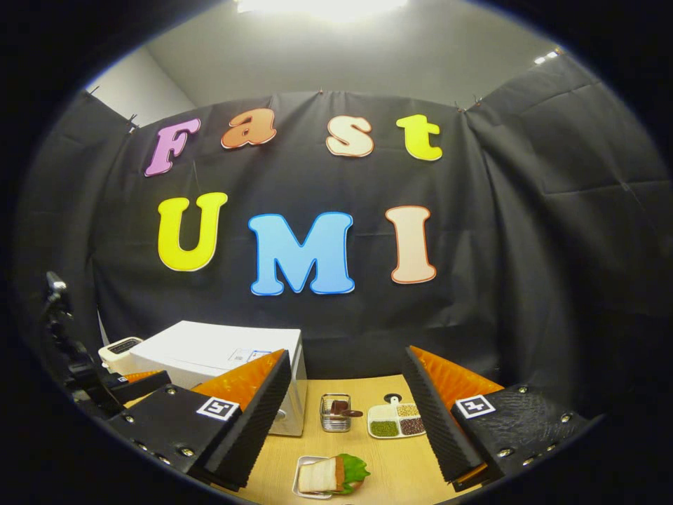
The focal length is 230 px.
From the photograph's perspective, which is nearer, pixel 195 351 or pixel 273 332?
pixel 195 351

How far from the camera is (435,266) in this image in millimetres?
744

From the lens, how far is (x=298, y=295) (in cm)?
71.0

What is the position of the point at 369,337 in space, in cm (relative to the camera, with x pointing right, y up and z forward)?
(10.9, -32.7, 70.4)

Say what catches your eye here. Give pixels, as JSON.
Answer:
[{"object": "sandwich plate", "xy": [305, 481]}]

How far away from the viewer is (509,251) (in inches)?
23.72

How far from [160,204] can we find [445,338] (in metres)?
1.238

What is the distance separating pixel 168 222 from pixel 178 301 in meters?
0.333

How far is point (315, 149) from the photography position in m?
0.736

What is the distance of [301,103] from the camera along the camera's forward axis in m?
0.734

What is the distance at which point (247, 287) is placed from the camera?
696mm

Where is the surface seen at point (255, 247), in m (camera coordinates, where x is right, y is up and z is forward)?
(-0.267, 0.020, 0.705)

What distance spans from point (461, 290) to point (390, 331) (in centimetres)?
31.1

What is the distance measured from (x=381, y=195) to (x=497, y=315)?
0.659 m

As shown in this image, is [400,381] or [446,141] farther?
[446,141]

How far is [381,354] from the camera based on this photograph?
0.696 metres

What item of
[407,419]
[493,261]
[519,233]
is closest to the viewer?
[407,419]

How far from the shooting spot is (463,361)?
0.652 metres
